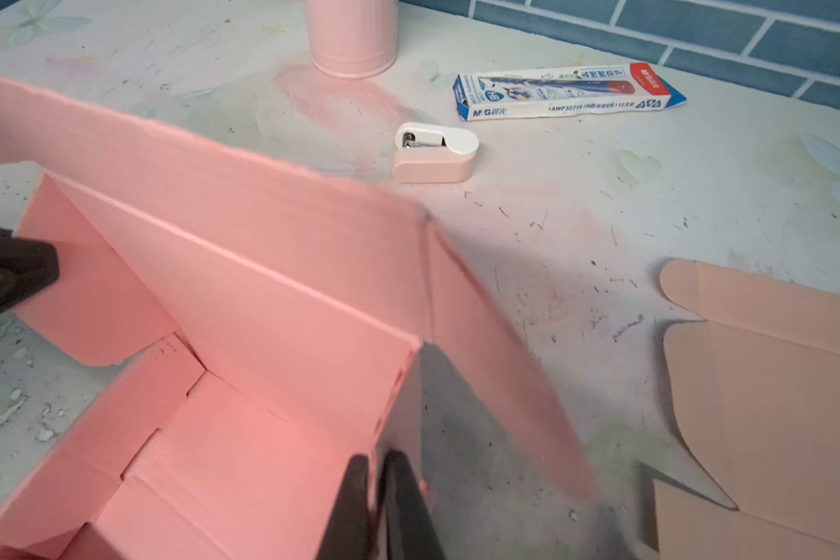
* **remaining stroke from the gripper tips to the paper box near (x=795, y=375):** 11.2 cm
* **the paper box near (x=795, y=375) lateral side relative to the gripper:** Right
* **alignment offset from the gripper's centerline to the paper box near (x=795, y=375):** Right 25.3 cm and down 8.0 cm
